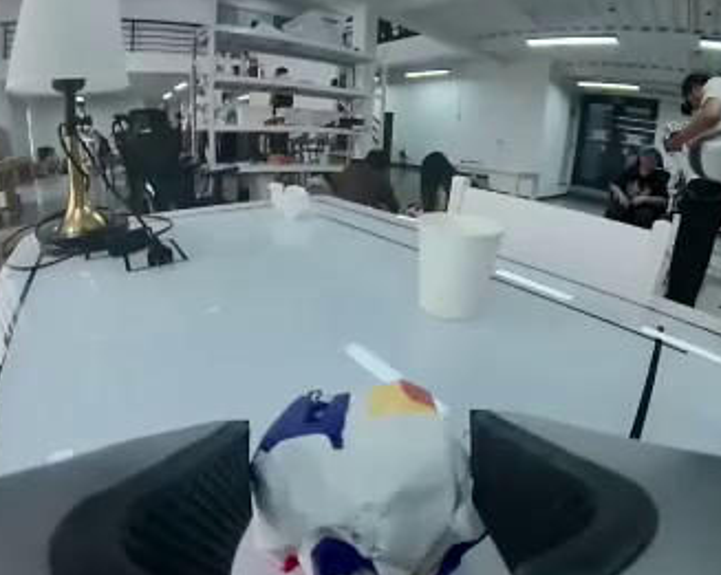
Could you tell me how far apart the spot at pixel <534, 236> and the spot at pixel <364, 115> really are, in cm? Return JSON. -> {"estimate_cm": 390.7}
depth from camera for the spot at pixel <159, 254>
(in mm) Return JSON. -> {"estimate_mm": 329}
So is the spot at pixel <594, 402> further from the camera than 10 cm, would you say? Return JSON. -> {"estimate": true}
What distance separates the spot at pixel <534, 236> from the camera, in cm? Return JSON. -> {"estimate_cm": 48.4}
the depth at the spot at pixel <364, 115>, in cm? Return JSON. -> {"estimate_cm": 379.7}
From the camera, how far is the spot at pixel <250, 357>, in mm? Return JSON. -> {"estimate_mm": 213}
